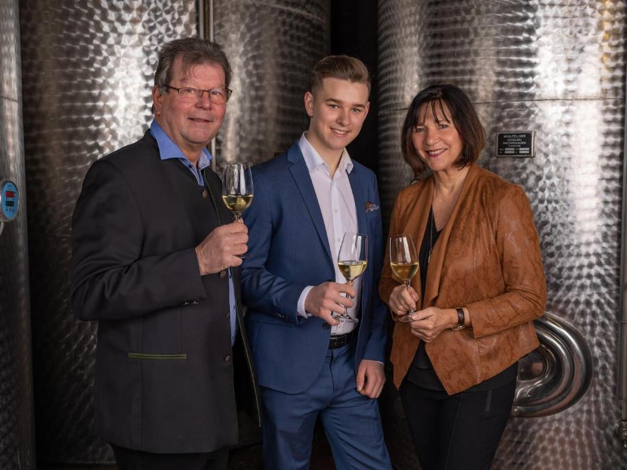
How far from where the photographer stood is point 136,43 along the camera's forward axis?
3.24m

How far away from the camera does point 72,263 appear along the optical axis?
72.6 inches

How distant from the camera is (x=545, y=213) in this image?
292 centimetres

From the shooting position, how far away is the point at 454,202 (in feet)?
7.40

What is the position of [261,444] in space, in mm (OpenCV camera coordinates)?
(-318, 1278, 3859)

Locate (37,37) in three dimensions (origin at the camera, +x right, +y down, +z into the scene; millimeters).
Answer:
(-1395, -998, 3212)

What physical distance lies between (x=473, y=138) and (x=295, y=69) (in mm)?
1748

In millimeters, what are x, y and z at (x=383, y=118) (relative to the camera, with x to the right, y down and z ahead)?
(384, -637, 3467)

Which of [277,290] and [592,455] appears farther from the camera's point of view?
[592,455]

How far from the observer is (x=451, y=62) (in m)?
3.05

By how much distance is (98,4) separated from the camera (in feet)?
10.5

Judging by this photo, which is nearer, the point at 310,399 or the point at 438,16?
the point at 310,399

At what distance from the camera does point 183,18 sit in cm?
330

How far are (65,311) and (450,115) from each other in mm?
2277

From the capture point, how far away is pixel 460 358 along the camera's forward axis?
207cm

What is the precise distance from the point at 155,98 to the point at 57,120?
147 cm

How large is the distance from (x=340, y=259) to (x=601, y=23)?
1.78 meters

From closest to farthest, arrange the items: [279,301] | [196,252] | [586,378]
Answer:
[196,252], [279,301], [586,378]

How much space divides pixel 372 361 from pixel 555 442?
1.24 m

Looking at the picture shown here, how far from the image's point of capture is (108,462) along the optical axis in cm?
347

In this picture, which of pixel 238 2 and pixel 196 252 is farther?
pixel 238 2

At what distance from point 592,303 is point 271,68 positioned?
2079 millimetres

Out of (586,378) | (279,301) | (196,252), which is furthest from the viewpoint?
(586,378)
